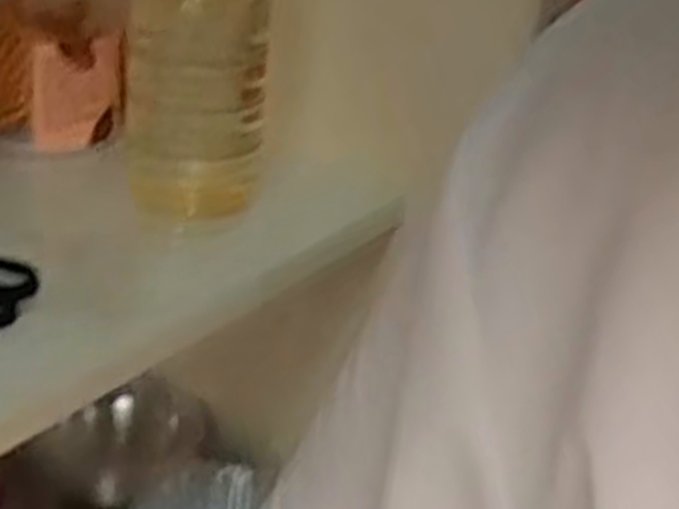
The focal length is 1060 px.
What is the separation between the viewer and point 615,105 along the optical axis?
0.735 feet

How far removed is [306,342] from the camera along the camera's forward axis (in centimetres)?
69.2

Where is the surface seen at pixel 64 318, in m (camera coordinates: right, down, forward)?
(-0.115, 0.027, 0.436)

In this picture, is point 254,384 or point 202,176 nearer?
point 202,176

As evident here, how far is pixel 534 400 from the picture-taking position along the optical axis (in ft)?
0.780

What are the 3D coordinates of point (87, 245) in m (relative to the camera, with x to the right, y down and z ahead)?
(-0.120, -0.004, 0.498)

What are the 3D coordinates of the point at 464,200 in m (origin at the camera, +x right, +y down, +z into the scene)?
(0.029, -0.013, 0.252)

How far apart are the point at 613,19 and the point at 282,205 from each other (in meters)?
0.333

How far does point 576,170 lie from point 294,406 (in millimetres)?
511

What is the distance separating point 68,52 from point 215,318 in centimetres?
18.7

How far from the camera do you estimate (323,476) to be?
344mm

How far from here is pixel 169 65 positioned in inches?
19.56

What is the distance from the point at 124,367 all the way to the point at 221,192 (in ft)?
0.450

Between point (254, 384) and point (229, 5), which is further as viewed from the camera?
point (254, 384)

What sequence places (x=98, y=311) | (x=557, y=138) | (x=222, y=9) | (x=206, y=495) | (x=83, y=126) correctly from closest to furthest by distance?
(x=557, y=138) < (x=98, y=311) < (x=222, y=9) < (x=83, y=126) < (x=206, y=495)

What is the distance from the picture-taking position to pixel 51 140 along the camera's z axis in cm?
57.8

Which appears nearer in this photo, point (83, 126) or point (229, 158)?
point (229, 158)

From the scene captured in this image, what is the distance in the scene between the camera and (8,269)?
1.457ft

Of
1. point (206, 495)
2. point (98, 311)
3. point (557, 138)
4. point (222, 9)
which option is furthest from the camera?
point (206, 495)

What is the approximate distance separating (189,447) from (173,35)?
0.290m

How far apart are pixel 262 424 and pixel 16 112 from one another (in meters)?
0.276

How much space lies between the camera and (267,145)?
550mm

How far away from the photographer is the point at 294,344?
69.1 centimetres
